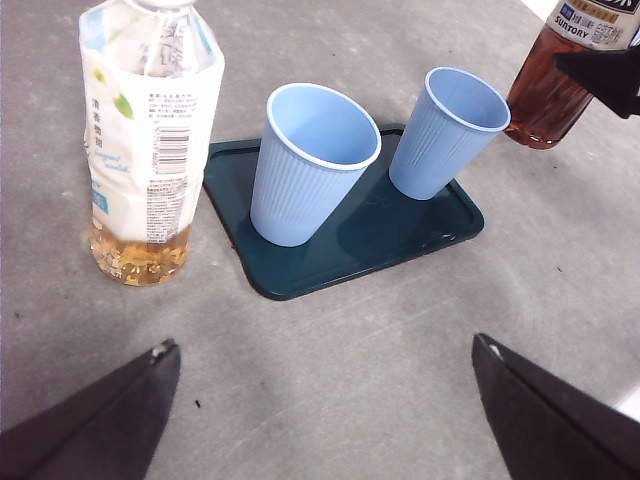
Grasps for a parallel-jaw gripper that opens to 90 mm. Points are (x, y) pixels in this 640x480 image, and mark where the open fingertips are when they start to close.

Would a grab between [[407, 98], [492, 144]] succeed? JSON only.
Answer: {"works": true}

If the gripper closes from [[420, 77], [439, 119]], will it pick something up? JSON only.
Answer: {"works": true}

